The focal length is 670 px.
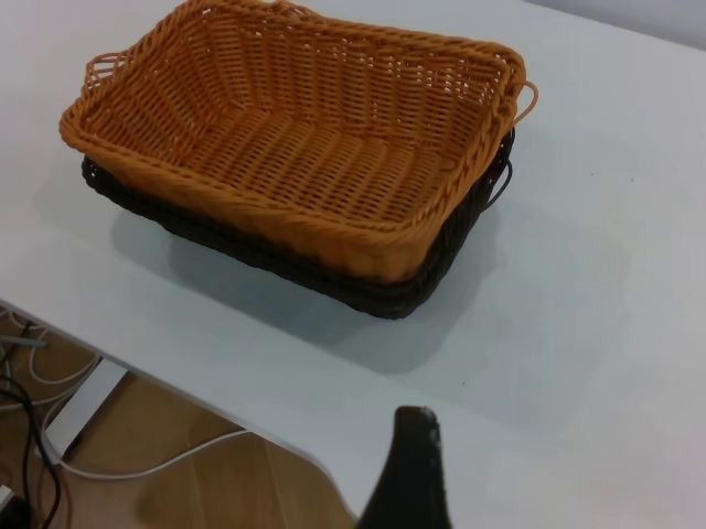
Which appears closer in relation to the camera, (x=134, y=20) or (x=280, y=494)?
(x=134, y=20)

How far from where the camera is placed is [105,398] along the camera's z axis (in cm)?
132.9

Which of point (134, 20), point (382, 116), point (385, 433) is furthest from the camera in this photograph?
point (134, 20)

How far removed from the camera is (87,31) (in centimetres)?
75.4

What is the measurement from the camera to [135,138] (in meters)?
0.540

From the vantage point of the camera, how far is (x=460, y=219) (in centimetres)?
46.2

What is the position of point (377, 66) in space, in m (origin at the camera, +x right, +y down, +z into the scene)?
(0.024, -0.160, 0.526)

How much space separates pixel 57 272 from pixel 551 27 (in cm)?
56.1

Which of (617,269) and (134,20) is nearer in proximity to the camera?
(617,269)

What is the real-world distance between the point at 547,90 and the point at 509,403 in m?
0.345

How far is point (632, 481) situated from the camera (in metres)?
0.461

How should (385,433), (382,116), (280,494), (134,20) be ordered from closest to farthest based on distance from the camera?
(385,433), (382,116), (134,20), (280,494)

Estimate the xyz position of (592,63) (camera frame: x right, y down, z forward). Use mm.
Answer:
(254, -215, 700)

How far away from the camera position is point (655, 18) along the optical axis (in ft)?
2.402

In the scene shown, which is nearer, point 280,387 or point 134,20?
point 280,387

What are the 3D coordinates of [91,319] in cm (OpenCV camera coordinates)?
(-20.7, 3.9, 54.6)

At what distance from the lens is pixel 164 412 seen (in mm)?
1322

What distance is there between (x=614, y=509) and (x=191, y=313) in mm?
343

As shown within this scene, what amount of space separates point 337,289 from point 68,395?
3.516ft

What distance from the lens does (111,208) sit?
609 mm

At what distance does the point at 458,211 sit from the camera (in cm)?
45.7

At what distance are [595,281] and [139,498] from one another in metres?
0.985

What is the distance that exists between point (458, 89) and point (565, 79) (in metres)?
0.238
